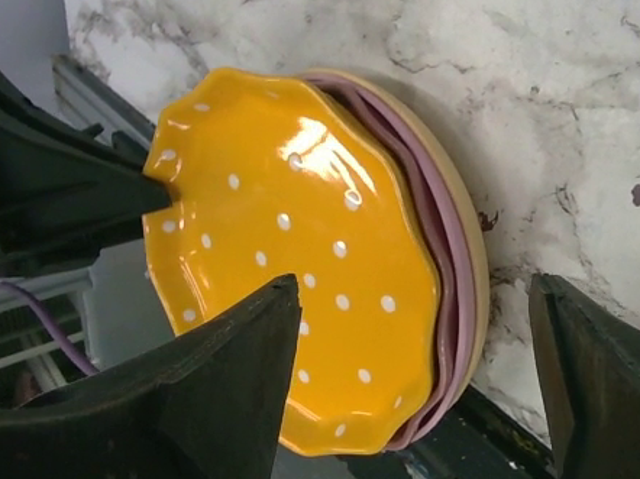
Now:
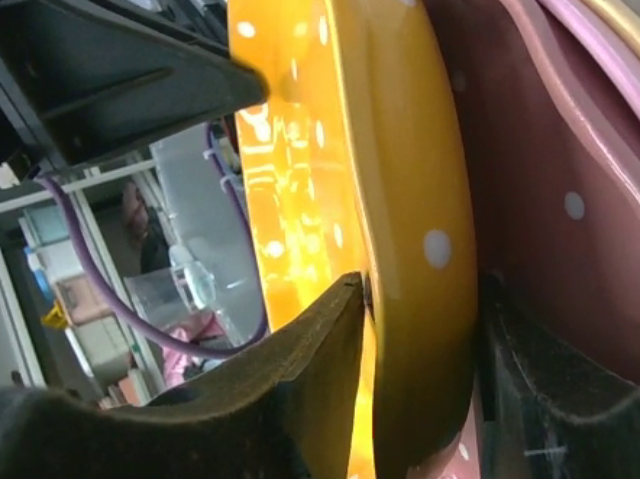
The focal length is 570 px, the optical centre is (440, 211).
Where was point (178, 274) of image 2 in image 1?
hidden
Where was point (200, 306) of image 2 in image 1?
hidden
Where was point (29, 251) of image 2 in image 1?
out of view
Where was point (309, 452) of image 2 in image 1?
on the gripper
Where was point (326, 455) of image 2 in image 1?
on the gripper
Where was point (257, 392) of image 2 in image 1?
on the gripper
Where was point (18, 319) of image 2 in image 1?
out of view
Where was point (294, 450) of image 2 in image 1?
on the gripper
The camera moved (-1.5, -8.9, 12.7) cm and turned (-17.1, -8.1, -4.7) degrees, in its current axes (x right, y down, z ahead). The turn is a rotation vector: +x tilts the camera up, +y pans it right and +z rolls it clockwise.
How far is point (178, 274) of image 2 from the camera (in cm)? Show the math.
Match in image 1: hidden, so can't triangulate
Depth by eye ≈ 81.0 cm
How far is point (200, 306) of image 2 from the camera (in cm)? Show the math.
Match in image 1: hidden, so can't triangulate
Depth by eye ≈ 81.4 cm
